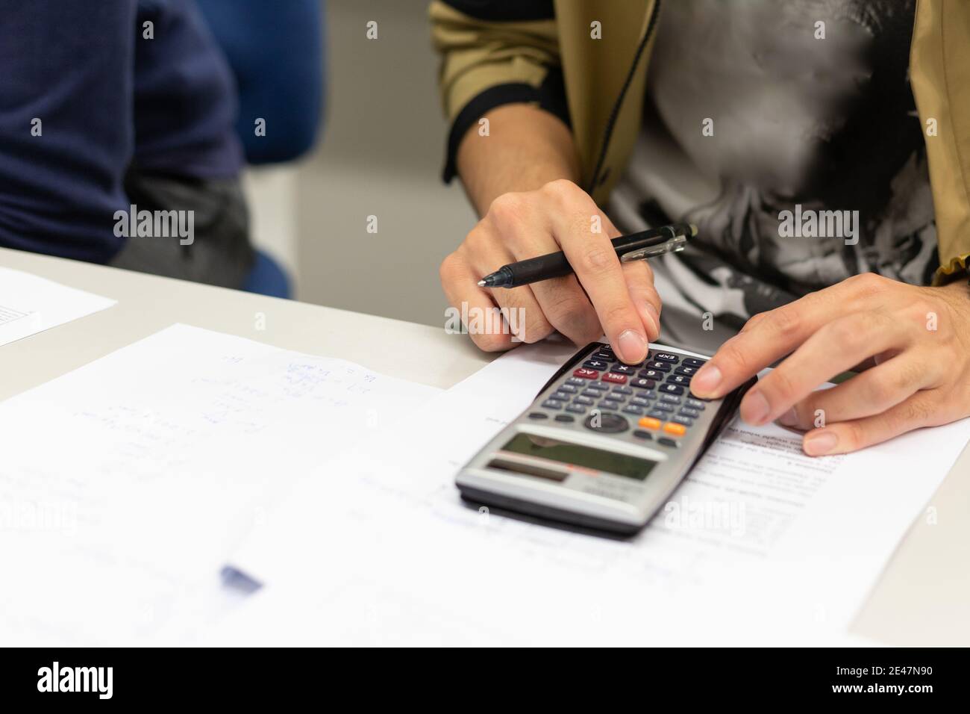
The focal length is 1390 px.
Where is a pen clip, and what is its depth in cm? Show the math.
Location: (656, 249)
Endpoints: (620, 259), (686, 241)
Size in pixels = sqrt((686 - 620)**2 + (259 - 241)**2) = 68 px
True size ~ 3.9 cm
Depth = focal length * true size / size in pixels = 1390 * 3.9 / 68 = 79.7 cm
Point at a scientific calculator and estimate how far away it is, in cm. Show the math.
Location: (601, 441)
Endpoints: (465, 497), (756, 380)
Size in pixels = sqrt((756 - 465)**2 + (497 - 380)**2) = 314 px
True size ~ 14.6 cm
Depth = focal length * true size / size in pixels = 1390 * 14.6 / 314 = 64.6 cm
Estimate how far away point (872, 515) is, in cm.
63.2
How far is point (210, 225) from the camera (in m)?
1.164
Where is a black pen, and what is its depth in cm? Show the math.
Location: (620, 245)
Endpoints: (478, 284), (695, 231)
Size in pixels = sqrt((695 - 478)**2 + (284 - 231)**2) = 223 px
True size ~ 12.4 cm
Depth = focal length * true size / size in pixels = 1390 * 12.4 / 223 = 77.3 cm
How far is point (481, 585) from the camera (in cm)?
58.6
